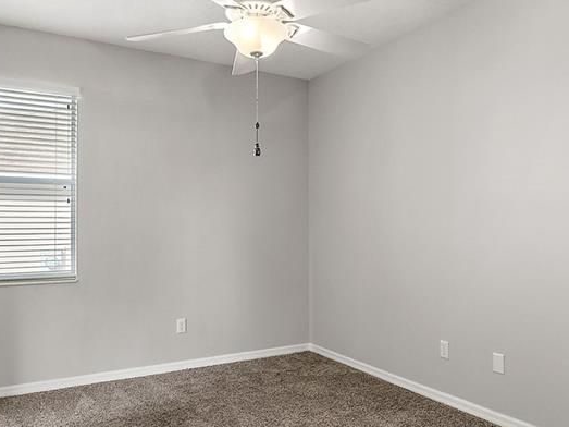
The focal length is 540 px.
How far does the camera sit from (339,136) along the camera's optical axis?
478 centimetres

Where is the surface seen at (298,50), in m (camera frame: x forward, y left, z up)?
(4.40, -0.12, 1.32)

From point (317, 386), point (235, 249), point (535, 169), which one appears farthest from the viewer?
point (235, 249)

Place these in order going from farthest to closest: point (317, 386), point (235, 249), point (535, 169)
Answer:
point (235, 249) → point (317, 386) → point (535, 169)

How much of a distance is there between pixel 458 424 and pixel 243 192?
2584mm

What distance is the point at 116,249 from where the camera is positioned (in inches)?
167

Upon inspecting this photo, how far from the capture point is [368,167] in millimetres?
4438

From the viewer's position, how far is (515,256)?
3.19 m

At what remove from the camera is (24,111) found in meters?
3.93

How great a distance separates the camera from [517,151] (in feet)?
10.4

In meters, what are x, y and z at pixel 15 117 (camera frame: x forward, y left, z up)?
(3.90, 1.94, 0.69)

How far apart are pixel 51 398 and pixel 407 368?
2.57 m

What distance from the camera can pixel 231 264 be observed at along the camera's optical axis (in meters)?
4.76

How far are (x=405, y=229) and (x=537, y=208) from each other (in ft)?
3.71

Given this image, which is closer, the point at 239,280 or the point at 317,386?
the point at 317,386

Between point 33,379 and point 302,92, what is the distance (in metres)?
3.36

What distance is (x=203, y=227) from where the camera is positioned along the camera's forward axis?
4.63 m

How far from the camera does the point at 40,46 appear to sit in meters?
3.97

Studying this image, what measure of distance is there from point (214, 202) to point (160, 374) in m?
1.50

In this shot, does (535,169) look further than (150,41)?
No

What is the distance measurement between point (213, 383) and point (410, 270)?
5.62ft

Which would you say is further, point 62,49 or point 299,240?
point 299,240

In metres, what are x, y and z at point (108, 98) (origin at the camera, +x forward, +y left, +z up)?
(4.22, 1.38, 0.89)
